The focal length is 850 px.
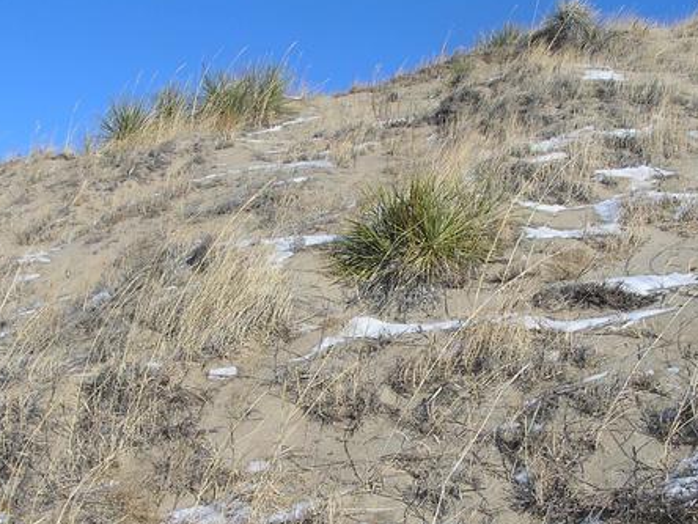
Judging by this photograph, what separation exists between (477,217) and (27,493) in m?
3.41

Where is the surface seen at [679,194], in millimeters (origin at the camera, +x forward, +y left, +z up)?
(6965, -2750, 565)

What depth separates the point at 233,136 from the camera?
11317 mm

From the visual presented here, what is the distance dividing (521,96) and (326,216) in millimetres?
3725

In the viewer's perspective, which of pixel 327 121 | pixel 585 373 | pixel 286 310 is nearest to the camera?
pixel 585 373

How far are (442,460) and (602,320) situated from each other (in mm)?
1526

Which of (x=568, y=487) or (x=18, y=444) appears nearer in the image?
(x=568, y=487)

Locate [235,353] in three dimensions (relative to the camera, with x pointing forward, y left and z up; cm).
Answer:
(551, 73, -59)

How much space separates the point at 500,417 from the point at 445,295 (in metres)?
1.41

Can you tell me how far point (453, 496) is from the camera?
13.2 feet

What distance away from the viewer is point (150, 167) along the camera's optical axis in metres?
10.2

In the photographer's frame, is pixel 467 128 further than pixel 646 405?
Yes

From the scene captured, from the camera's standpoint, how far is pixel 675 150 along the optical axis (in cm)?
793

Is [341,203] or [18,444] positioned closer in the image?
[18,444]

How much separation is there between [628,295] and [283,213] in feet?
10.8

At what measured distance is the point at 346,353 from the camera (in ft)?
17.2

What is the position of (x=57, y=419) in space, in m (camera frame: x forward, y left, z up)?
(5.15, 1.73, -0.94)

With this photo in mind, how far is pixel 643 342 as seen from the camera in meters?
4.78

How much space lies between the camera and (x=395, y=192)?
6.03 m

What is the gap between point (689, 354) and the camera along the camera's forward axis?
4547mm

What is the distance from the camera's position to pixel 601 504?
369 cm

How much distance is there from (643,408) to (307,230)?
11.6 feet

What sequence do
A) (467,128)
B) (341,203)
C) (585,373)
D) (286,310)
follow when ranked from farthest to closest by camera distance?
(467,128) > (341,203) > (286,310) > (585,373)
